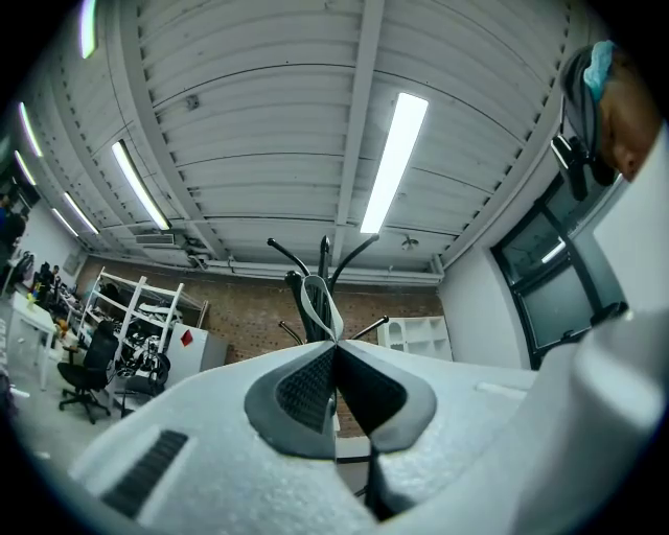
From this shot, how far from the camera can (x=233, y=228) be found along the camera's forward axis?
2.02 metres

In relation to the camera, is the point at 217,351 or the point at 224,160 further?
the point at 217,351

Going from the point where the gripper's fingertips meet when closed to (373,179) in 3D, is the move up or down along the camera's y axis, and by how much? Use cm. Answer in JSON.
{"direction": "up", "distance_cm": 69.9}

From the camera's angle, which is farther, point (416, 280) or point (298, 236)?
point (416, 280)

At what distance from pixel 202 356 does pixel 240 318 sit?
2.786 ft

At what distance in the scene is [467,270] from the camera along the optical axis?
6.495ft

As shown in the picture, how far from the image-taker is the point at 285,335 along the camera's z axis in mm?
2040

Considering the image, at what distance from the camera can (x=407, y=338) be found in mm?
1923

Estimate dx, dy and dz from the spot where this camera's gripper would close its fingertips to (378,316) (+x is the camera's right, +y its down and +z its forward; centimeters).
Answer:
(66.4, 75.1, 221.4)

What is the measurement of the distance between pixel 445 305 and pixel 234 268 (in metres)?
3.54

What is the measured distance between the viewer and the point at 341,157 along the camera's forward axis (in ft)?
4.18

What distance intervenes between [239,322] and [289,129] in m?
2.45

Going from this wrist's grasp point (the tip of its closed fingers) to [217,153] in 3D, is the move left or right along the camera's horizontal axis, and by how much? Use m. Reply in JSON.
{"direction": "left", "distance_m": 1.152}

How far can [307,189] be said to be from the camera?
156.1 cm

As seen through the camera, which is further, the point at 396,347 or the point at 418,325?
the point at 418,325

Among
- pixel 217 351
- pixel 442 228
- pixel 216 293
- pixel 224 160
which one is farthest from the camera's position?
pixel 216 293

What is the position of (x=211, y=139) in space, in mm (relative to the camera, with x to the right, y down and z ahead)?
(-1154, -1167, 1014)

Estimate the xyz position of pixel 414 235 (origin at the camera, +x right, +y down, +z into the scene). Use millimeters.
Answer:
(1137, -410, 2117)

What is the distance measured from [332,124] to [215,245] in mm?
2347

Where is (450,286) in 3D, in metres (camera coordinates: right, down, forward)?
(1.952, 0.389, 2.338)

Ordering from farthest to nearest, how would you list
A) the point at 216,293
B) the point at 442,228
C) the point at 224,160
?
the point at 216,293
the point at 442,228
the point at 224,160

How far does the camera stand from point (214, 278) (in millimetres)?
2377

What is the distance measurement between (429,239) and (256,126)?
99.39 inches

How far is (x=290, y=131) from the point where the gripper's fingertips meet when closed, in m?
1.56

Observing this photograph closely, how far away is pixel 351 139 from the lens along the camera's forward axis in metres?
0.99

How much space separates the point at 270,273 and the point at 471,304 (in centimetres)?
301.8

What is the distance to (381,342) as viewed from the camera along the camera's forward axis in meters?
1.98
